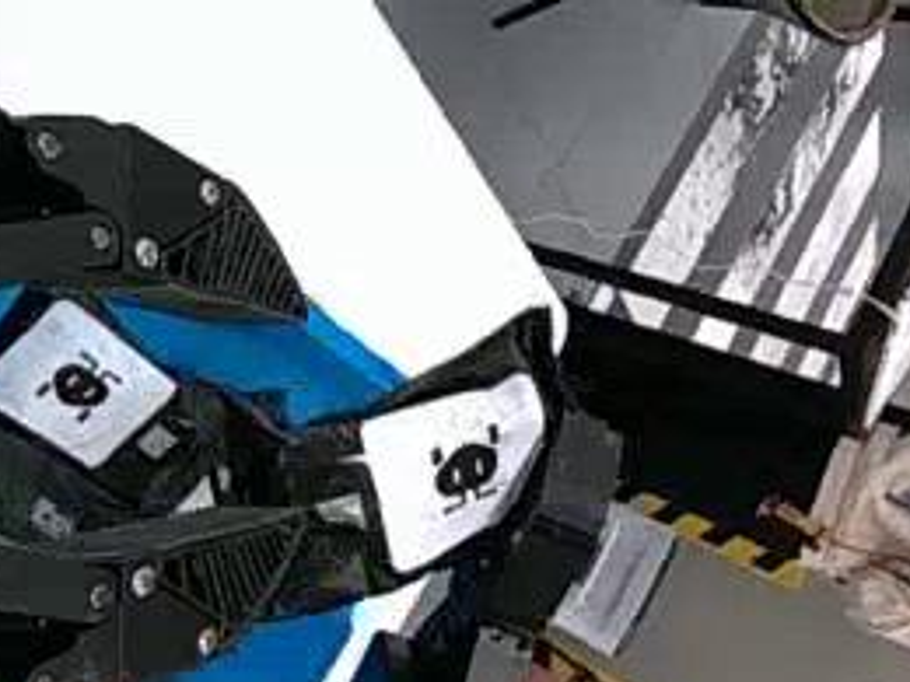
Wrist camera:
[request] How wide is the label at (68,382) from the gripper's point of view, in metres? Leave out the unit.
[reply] 0.065
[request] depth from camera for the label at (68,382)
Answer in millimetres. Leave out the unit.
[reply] 349
